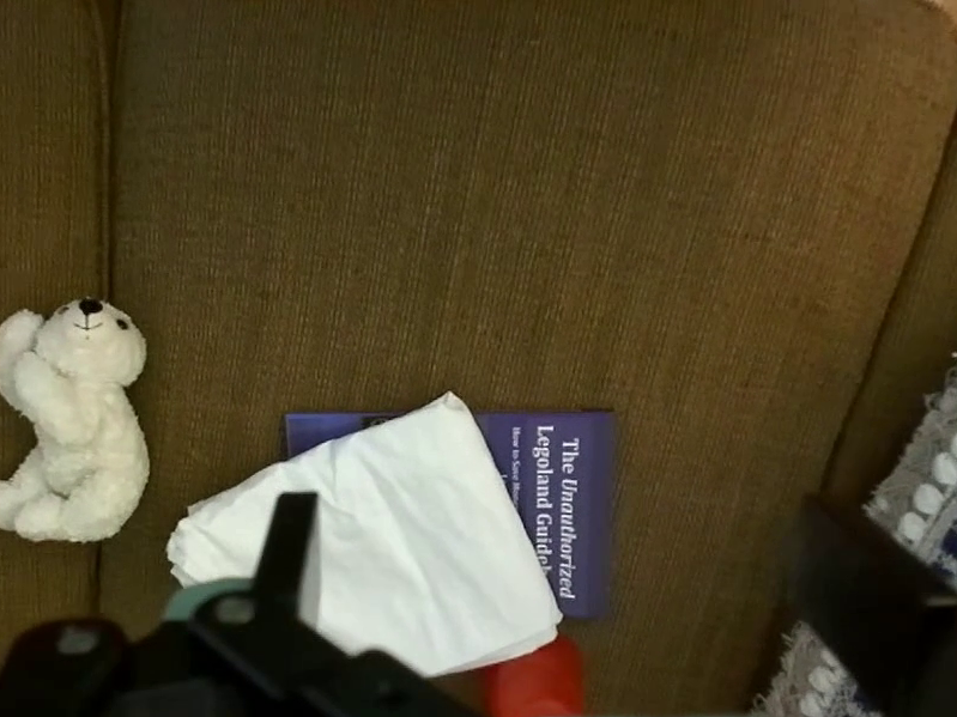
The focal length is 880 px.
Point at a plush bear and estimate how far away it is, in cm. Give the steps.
Pixel: (86, 444)
Opposite edges: (55, 541), (84, 298)
Size in pixels = √((84 - 55)² + (541 - 298)²) = 245 px
Actual size ≈ 17.3 cm
Distance from the camera = focal length × actual size / size in pixels = 880 × 17.3 / 245 = 62.1 cm
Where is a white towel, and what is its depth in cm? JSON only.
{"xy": [440, 528], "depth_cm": 60.9}
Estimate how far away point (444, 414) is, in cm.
59.3
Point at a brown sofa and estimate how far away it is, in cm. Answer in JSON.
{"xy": [512, 216], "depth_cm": 57.2}
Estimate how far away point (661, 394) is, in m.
0.596
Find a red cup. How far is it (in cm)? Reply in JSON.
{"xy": [539, 686], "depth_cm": 62.3}
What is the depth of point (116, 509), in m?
0.622
